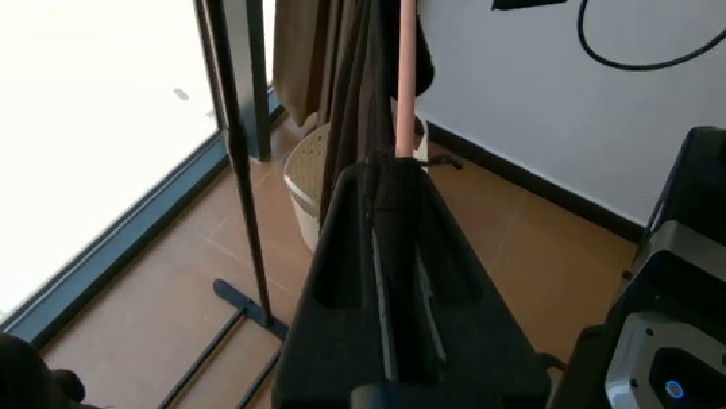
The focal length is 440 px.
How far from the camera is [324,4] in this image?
1.227m

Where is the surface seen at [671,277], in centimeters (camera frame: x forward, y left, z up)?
(50.4, -35.2, -8.3)

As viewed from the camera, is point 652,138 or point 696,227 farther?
point 652,138

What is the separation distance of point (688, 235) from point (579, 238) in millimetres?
1127

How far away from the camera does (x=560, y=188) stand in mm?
1577

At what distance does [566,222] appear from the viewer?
63.01 inches

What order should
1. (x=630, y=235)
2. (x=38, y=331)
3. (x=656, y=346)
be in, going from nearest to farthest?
(x=656, y=346), (x=38, y=331), (x=630, y=235)

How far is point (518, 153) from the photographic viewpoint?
158.0cm

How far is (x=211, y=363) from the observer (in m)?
1.173

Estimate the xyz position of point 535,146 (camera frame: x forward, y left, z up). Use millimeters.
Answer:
(1524, -597, 204)

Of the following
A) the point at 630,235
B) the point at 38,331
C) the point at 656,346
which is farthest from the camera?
the point at 630,235

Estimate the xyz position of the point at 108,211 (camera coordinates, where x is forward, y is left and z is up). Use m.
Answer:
(1.331, 0.795, -0.020)

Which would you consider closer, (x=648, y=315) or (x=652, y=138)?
(x=648, y=315)

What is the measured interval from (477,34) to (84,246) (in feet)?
4.436

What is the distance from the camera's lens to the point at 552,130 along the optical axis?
1.443 m

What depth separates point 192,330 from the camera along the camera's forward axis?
1214 mm

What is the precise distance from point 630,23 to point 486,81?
43.6 centimetres

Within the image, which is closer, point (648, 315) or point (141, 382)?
point (648, 315)

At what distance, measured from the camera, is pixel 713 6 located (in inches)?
39.38

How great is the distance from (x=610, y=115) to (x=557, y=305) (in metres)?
0.610

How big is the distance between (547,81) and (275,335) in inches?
43.57

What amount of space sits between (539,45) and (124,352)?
1447 millimetres

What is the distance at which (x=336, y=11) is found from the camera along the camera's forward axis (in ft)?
4.096
